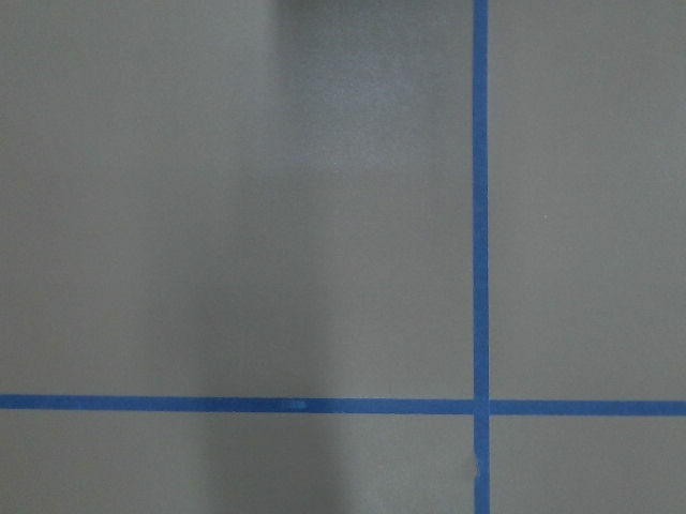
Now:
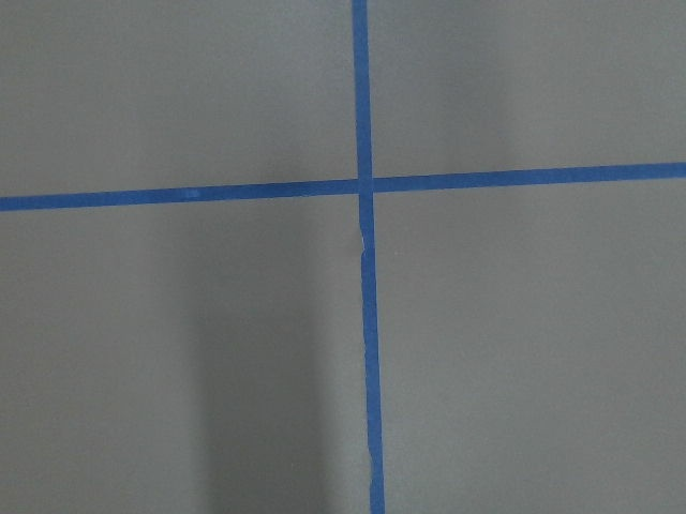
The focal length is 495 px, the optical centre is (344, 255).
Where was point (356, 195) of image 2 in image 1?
[471, 416]
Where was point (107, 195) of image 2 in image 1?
[206, 401]
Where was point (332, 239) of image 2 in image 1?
[445, 462]
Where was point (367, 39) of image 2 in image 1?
[487, 256]
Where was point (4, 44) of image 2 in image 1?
[105, 233]
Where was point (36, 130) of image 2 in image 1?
[134, 326]
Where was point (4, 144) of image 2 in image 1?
[97, 338]
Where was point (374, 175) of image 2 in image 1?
[491, 396]
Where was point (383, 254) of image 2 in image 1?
[497, 480]
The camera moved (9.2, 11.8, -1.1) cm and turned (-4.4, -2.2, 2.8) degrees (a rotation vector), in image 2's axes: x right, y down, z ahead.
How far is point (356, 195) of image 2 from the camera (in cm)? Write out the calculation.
Same point in image 1: (471, 416)
Lens distortion: small
With the camera's turn undone = (471, 416) rotated by (4.4, 2.2, -2.8) degrees = (495, 370)
Disparity in y = 370 - 195 = 175 px
Pixels from centre = 370 - 255 = 115 px
Depth = (focal length * move down - pixels from centre * move ahead) / disparity = (495 * 11.8 - 115 * (-1.1)) / 175 = (5841 - (-126.5)) / 175 = 5967.5 / 175 = 34.1 cm
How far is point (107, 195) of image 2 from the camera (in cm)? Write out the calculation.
Same point in image 1: (206, 401)
Lens distortion: small
With the camera's turn undone = (206, 401) rotated by (4.4, 2.2, -2.8) degrees = (235, 365)
Disparity in y = 365 - 195 = 170 px
Pixels from centre = 365 - 255 = 110 px
Depth = (focal length * move down - pixels from centre * move ahead) / disparity = (495 * 11.8 - 110 * (-1.1)) / 170 = (5841 - (-121)) / 170 = 5962 / 170 = 35.1 cm
